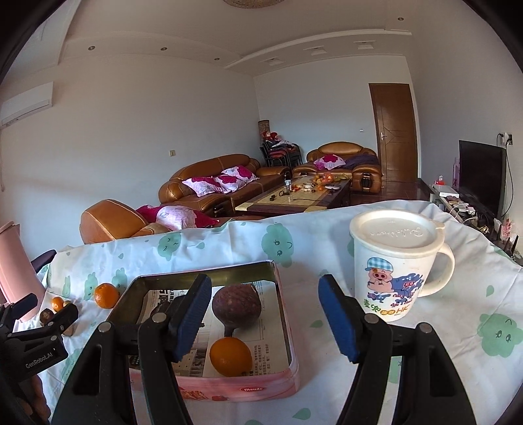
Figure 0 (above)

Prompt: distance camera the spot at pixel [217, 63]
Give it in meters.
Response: 2.92m, roughly.

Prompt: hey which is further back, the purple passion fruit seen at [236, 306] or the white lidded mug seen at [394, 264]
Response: The purple passion fruit sits farther back.

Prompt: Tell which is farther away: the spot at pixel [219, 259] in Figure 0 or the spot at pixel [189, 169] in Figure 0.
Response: Probably the spot at pixel [189, 169] in Figure 0.

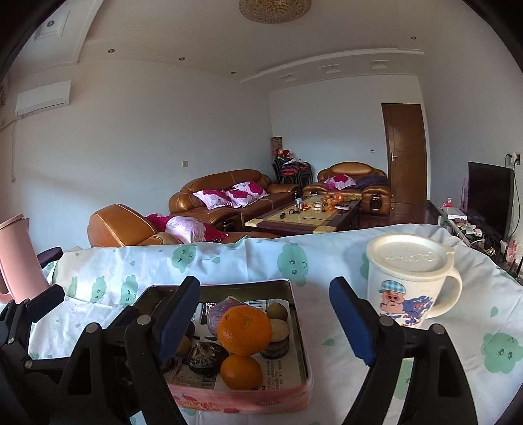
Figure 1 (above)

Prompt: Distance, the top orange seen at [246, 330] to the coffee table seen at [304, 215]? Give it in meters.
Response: The distance is about 1.69m.

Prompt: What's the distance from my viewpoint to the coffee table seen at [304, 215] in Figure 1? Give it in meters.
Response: 1.79m.

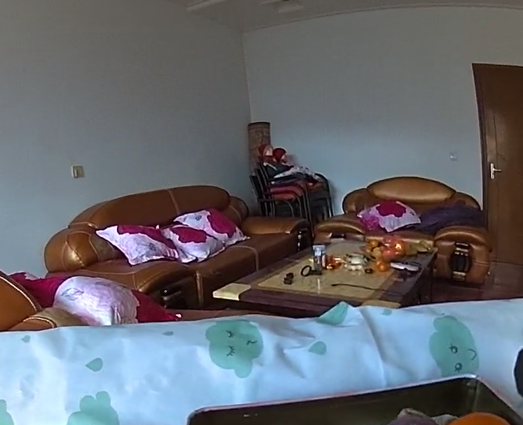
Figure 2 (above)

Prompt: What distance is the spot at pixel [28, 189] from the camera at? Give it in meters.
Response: Approximately 2.40m.

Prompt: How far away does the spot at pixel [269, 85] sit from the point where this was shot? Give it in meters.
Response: Looks like 4.81m.

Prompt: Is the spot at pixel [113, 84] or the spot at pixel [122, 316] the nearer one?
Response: The spot at pixel [122, 316].

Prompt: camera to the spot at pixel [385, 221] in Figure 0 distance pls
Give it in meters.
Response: I'd say 0.19m.

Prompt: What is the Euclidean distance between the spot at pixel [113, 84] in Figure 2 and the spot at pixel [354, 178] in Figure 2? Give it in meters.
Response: I'd say 2.66m.

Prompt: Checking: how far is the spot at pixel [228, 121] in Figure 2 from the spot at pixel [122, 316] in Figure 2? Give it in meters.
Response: They're about 3.53m apart.

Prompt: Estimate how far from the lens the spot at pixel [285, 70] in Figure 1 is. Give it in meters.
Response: The camera is 3.02m from the spot at pixel [285, 70] in Figure 1.

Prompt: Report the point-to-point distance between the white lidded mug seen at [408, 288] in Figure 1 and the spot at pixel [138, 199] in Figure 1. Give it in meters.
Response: It's about 2.72m.

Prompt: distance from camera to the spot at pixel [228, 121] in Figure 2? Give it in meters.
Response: Depth: 4.53m.

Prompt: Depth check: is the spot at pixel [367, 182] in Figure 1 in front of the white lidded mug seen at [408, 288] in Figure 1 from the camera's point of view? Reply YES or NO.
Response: NO

